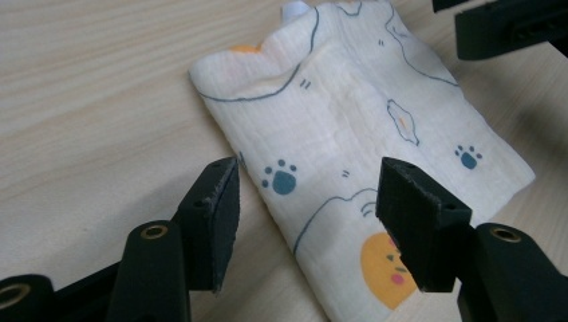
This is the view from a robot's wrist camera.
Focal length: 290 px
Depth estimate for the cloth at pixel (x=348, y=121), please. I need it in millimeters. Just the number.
145
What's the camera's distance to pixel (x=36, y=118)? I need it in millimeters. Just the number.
120
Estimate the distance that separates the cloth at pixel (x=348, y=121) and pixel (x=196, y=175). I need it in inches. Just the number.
3.1
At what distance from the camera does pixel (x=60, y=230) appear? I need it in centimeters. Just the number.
10.6
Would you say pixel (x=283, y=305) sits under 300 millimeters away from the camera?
yes
